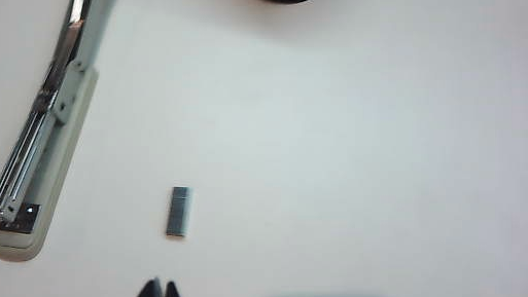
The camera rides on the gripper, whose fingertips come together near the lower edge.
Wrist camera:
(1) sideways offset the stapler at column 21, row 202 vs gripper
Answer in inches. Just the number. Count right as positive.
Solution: -4.7
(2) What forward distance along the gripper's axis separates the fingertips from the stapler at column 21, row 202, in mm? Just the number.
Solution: 176
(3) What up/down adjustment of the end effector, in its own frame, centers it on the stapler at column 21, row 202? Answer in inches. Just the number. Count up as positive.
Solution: -5.5
